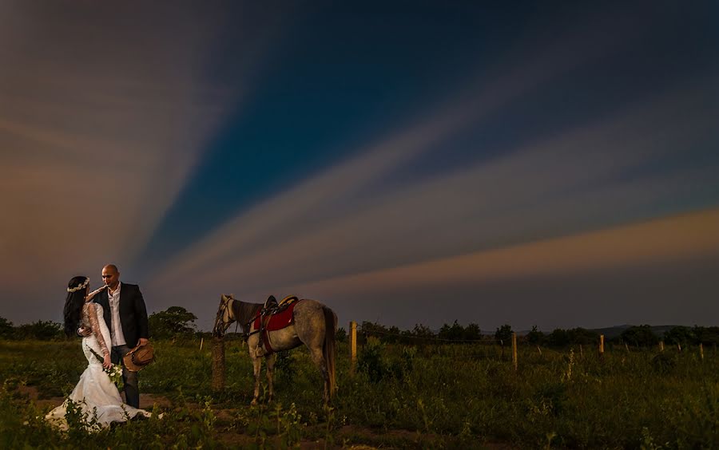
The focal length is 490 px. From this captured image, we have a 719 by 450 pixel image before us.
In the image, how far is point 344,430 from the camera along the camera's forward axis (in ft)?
25.0

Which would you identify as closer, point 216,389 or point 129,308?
point 129,308

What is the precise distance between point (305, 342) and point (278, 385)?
115 inches

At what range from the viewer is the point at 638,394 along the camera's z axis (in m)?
10.3

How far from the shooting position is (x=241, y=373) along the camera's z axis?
14914 mm

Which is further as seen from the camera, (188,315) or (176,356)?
(188,315)

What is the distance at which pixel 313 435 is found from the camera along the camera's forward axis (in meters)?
7.02

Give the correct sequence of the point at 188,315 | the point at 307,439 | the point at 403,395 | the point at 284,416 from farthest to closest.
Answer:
the point at 188,315 > the point at 403,395 > the point at 307,439 > the point at 284,416

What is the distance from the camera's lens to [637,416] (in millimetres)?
7582

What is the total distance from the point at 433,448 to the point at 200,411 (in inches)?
98.6

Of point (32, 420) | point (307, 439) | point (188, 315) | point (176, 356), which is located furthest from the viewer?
point (188, 315)

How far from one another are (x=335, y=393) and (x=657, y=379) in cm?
898

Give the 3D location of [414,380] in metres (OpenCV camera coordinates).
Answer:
(1.28, 3.63, 11.56)

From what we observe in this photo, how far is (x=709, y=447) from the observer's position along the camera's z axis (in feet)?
18.3

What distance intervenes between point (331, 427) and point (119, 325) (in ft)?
11.4

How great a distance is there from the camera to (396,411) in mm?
8297

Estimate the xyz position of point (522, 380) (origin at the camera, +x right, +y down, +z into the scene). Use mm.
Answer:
(3973, 3817, 12094)

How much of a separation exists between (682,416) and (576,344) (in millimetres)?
34205

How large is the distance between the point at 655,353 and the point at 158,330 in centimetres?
2778

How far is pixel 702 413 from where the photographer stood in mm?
6195

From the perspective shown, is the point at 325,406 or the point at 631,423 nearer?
the point at 325,406

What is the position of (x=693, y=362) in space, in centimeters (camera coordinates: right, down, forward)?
(1118, 461, 1655)

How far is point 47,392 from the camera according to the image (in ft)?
40.5
